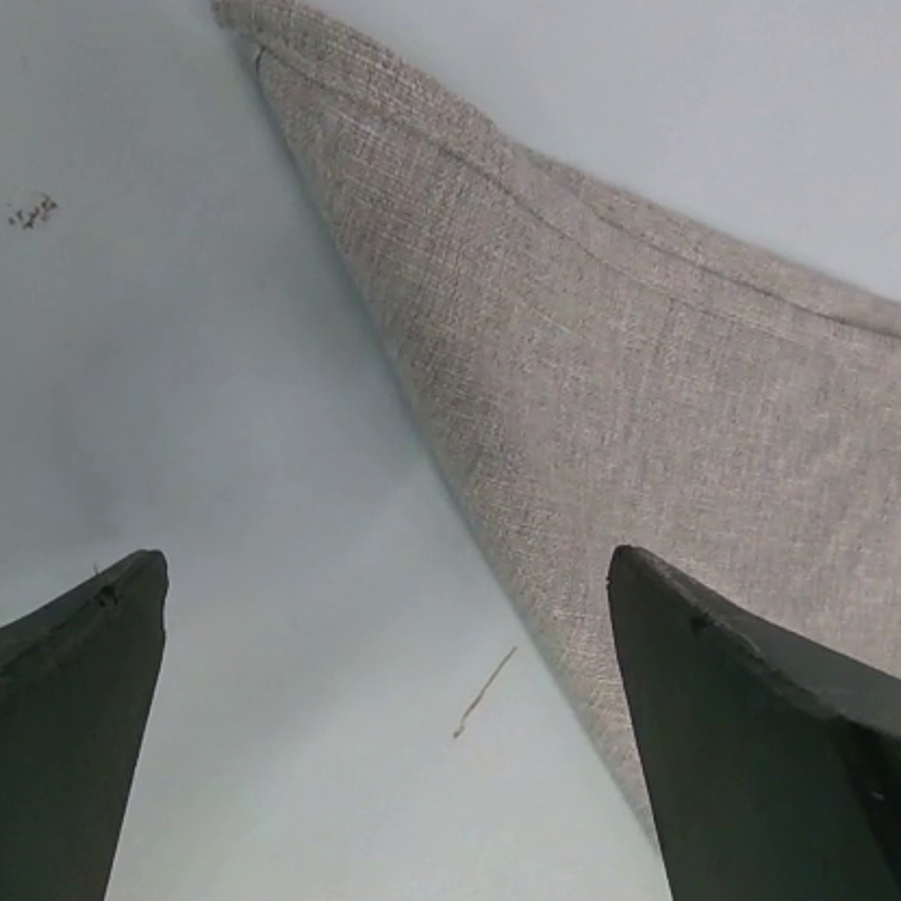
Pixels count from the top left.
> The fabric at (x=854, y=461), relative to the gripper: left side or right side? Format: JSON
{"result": "right"}
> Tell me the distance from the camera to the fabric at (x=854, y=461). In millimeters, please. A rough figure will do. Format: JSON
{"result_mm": 248}
